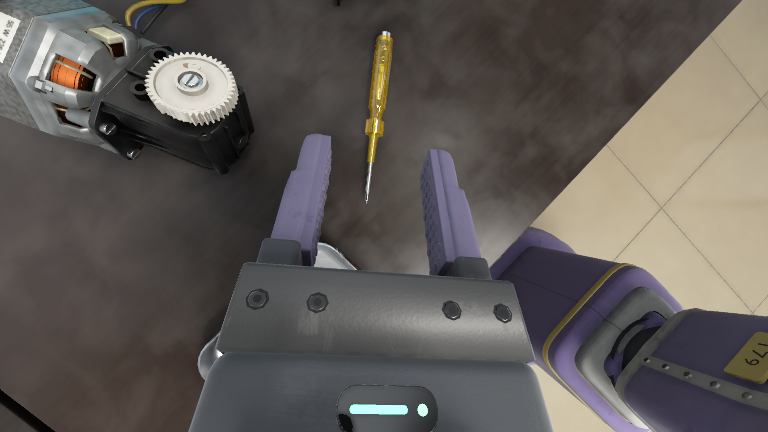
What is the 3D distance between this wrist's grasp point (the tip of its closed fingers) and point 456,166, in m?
0.131

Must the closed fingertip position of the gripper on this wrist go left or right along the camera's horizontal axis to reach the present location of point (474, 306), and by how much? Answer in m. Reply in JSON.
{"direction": "right", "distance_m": 0.025}

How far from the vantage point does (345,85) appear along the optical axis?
23.0 cm

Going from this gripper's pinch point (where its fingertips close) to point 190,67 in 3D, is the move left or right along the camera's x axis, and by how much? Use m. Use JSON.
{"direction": "left", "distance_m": 0.098}

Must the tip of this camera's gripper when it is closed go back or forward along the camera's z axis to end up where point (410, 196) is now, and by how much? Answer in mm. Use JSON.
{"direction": "forward", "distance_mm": 111}

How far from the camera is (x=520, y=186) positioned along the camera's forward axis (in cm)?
24.9

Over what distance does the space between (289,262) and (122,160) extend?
22.3cm

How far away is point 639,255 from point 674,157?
399 mm

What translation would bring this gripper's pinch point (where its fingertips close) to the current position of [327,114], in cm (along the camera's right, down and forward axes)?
(-4.2, -5.4, 10.1)

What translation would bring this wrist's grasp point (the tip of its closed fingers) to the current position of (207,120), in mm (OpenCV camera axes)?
(-87, -22, 19)

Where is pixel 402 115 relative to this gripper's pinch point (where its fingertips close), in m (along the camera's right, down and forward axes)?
(0.018, -0.056, 0.108)

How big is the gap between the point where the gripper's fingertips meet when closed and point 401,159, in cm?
11.2

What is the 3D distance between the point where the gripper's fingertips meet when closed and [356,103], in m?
0.123

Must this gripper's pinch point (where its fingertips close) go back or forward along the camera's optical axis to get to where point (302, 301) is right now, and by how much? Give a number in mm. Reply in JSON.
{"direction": "back", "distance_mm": 63}

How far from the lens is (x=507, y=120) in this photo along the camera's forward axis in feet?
0.805

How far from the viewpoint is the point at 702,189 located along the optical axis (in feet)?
3.688

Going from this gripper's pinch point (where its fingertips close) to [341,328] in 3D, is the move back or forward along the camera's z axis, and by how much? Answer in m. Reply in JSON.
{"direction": "back", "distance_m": 0.065}

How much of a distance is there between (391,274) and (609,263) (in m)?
0.685

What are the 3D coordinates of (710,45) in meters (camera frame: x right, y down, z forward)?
(1.252, -0.654, 1.109)

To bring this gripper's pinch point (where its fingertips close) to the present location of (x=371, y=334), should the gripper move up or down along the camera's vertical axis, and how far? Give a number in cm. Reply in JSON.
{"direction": "down", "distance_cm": 5.2}
